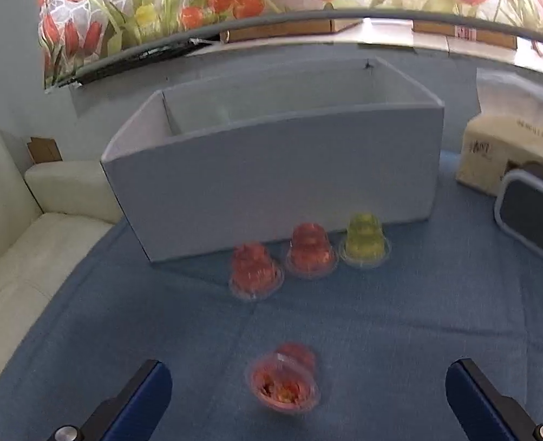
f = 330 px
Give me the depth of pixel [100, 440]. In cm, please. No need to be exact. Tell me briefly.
The depth of pixel [100, 440] is 6 cm.

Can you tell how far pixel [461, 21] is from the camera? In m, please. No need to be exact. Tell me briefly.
Pixel [461, 21] has a depth from the camera of 0.36 m.

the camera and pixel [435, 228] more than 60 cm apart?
no

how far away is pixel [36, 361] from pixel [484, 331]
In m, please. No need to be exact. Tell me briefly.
Straight-line distance, pixel [484, 331] to pixel [36, 361]: 0.40 m.

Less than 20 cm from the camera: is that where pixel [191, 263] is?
no

